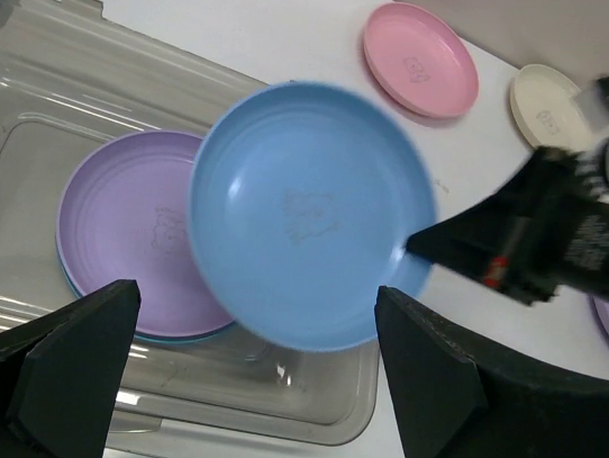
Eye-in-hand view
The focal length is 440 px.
To find the purple plate at pixel (123, 205) in a copy of this photo rotated 180 degrees, should you look on the left or right?

right

Which side of the frame should the arm head for if it wants to avoid the purple plate at pixel (123, 205): left or right?

right

